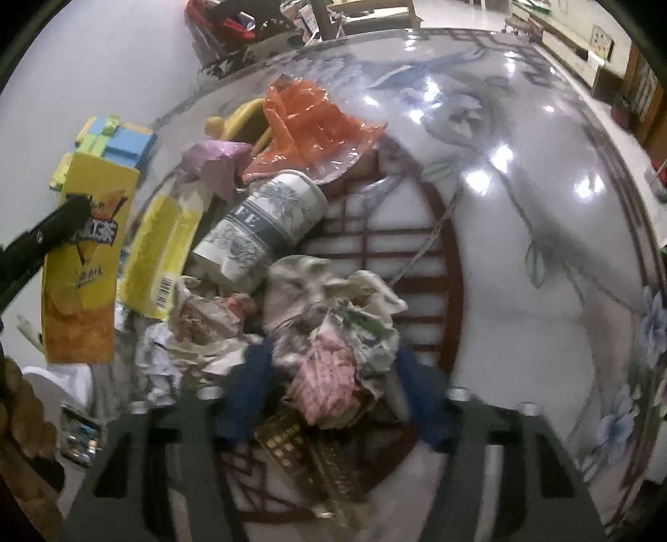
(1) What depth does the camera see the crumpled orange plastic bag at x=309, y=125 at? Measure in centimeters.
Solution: 17.1 centimeters
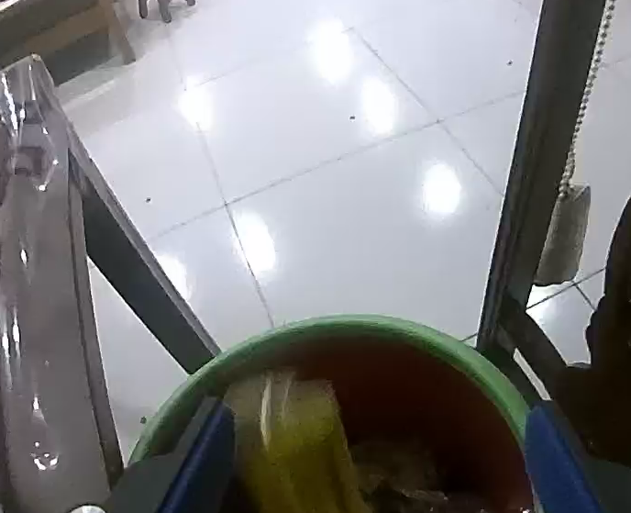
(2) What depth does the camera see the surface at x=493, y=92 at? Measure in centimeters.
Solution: 149.0 centimeters
